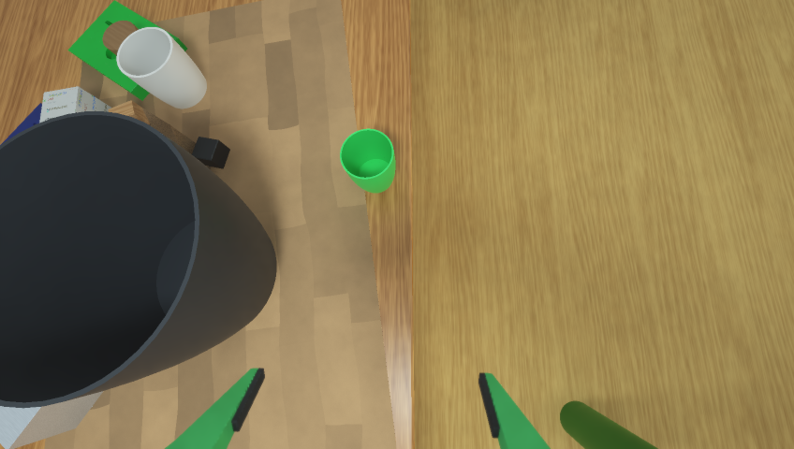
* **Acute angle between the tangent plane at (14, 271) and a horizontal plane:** 85 deg
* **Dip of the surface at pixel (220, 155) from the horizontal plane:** 90 deg
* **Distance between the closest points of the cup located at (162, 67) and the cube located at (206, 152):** 74 millimetres
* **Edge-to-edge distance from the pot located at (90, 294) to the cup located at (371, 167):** 113 millimetres
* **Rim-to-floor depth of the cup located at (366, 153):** 67 millimetres
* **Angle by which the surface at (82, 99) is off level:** 90 deg
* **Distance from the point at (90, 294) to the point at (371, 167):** 353 millimetres
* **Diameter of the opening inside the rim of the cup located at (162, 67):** 72 millimetres
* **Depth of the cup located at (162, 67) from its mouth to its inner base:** 76 millimetres
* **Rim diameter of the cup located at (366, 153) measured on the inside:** 59 millimetres
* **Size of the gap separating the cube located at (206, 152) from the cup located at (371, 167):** 188 millimetres
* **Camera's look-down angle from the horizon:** 75 deg
